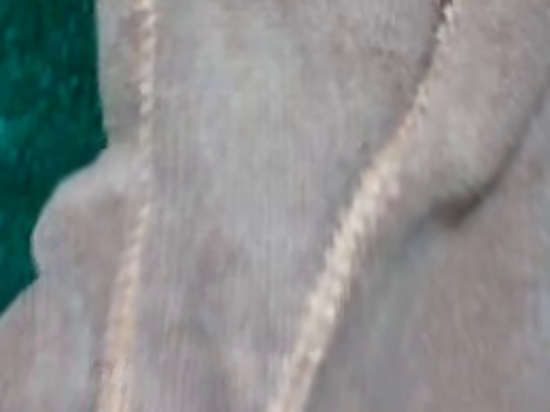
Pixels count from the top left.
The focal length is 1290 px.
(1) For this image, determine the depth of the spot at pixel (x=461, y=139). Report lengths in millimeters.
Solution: 179
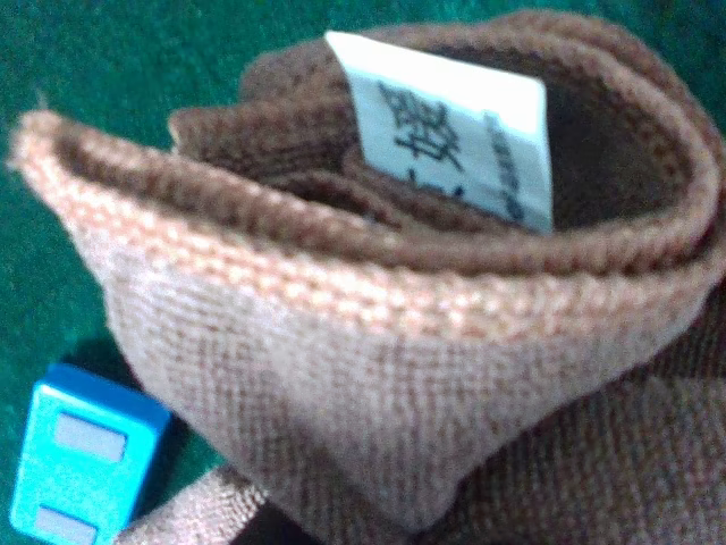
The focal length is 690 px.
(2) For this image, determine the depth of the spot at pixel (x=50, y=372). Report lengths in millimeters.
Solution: 290
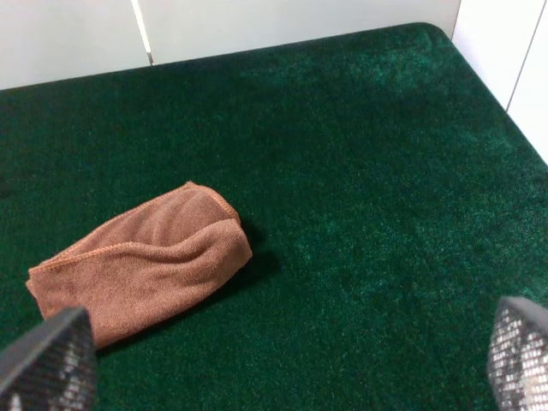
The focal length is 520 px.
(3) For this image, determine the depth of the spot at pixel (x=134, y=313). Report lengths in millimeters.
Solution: 407
